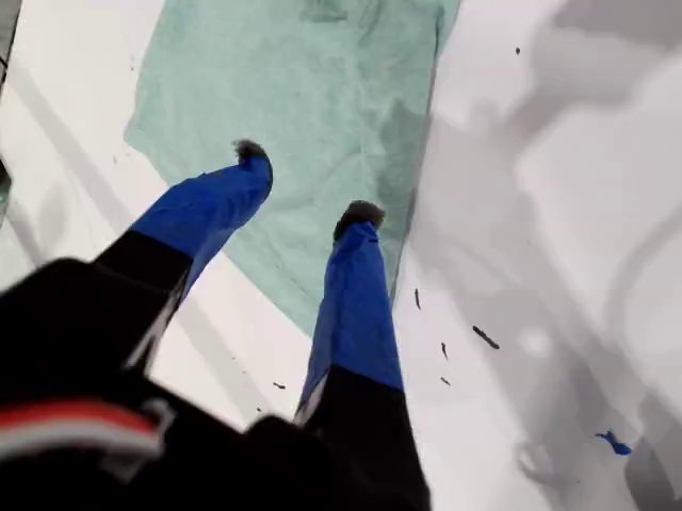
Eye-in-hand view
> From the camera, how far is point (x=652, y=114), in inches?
about 8 in
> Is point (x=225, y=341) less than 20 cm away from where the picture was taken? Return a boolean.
false
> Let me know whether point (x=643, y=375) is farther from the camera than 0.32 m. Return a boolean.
false
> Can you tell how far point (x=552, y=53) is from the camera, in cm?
about 22 cm
